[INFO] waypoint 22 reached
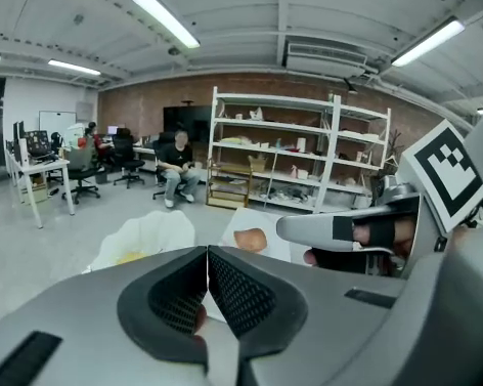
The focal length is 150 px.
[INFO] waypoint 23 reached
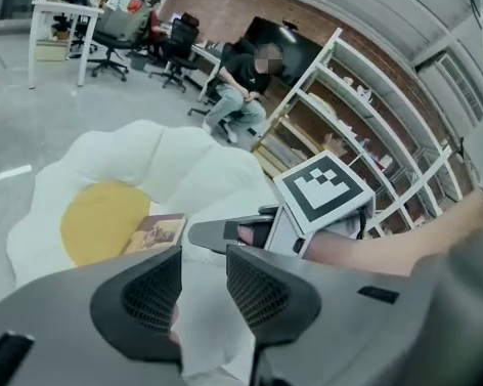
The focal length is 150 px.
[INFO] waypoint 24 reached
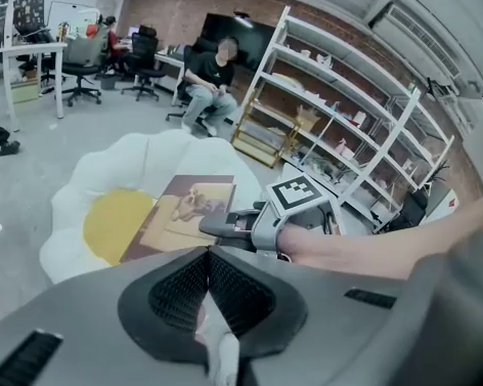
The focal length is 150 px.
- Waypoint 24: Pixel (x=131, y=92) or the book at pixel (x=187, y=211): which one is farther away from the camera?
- Pixel (x=131, y=92).
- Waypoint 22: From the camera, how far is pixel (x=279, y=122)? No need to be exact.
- 2.9 m.
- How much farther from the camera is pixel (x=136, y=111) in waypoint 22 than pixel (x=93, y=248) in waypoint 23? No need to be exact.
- 3.0 m.
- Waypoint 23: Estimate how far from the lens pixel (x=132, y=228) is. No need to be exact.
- 0.4 m.
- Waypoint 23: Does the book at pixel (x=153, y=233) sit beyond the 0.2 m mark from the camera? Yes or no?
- Yes.
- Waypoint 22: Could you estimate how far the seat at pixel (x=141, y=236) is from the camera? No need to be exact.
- 1.1 m.
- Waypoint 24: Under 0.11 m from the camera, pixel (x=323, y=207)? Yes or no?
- No.
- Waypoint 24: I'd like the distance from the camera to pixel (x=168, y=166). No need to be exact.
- 0.6 m.
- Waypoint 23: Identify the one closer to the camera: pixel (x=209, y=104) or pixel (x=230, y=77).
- Pixel (x=230, y=77).
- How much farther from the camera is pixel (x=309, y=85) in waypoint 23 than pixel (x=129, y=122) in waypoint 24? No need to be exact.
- 0.7 m.
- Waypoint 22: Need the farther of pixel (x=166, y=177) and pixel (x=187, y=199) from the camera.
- Pixel (x=187, y=199).
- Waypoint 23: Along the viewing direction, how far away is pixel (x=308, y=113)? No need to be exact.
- 2.3 m.
